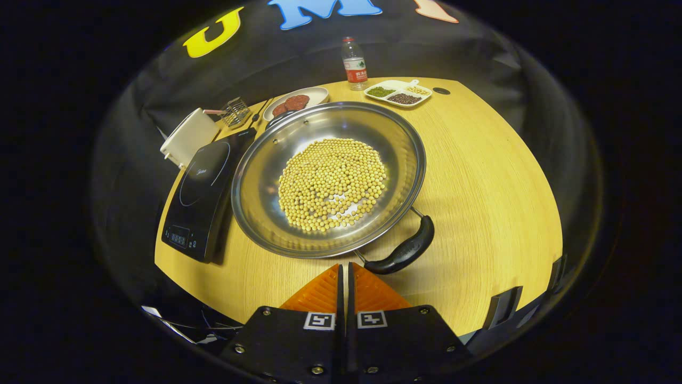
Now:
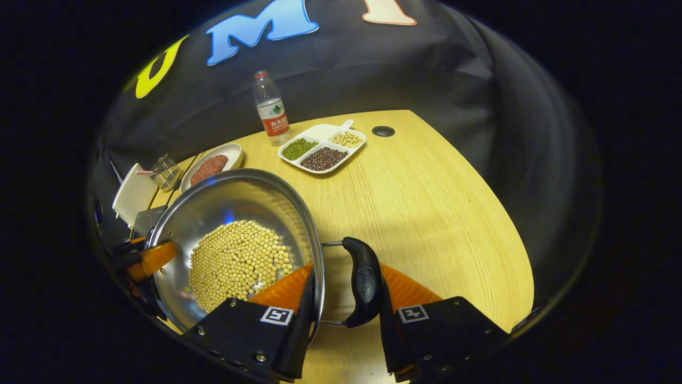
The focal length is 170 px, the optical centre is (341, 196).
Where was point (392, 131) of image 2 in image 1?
[448, 92]
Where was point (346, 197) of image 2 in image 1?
[426, 122]
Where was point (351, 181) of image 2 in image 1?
[427, 115]
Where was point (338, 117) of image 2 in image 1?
[404, 78]
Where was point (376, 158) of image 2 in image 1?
[440, 104]
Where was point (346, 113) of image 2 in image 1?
[409, 76]
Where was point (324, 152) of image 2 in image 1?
[402, 95]
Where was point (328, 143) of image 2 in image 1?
[404, 91]
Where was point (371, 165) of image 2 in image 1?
[438, 108]
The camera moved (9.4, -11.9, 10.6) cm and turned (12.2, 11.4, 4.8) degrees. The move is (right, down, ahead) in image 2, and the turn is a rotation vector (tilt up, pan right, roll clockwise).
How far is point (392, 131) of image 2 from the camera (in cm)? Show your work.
Match in image 1: (448, 92)
Lens distortion: too large to triangulate
Estimated depth ≈ 36.9 cm
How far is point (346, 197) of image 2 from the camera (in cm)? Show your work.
Match in image 1: (426, 122)
Lens distortion: too large to triangulate
Estimated depth ≈ 25.5 cm
